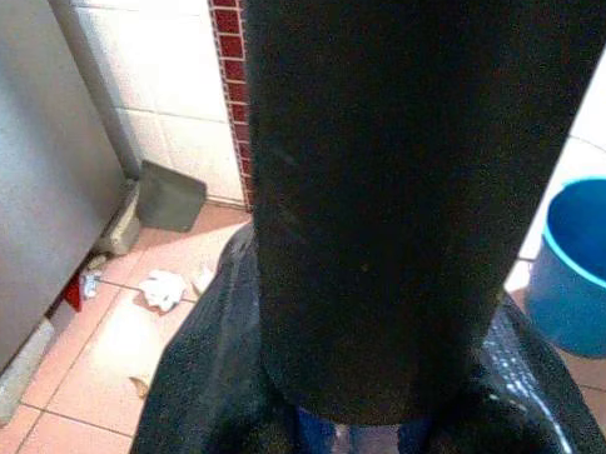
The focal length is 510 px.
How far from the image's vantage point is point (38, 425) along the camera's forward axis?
0.902 m

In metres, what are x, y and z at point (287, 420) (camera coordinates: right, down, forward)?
(-0.002, 0.024, 0.063)

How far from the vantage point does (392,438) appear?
0.068 m

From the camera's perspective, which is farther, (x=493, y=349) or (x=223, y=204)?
(x=223, y=204)

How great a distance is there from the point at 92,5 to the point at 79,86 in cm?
15.5

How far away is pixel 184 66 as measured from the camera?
3.149ft

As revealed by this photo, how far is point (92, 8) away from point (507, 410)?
1.057m

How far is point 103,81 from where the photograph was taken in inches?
41.29

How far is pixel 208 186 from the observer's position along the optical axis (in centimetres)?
119.3

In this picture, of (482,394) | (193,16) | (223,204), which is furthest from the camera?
(223,204)

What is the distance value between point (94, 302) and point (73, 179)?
0.266m

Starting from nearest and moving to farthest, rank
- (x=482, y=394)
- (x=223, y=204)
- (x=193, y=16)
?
1. (x=482, y=394)
2. (x=193, y=16)
3. (x=223, y=204)

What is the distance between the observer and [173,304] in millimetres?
1038

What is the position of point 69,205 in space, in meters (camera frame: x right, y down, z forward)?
(-0.445, -0.041, 0.959)

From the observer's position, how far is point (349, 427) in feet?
0.212

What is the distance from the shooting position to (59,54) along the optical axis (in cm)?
86.8

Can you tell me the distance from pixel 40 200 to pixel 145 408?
3.089 ft

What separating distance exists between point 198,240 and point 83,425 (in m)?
0.430

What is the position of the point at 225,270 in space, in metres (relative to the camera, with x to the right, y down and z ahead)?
(-0.012, 0.007, 0.077)

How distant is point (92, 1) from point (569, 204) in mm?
943

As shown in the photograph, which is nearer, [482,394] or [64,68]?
[482,394]

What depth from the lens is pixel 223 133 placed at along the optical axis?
1052 mm
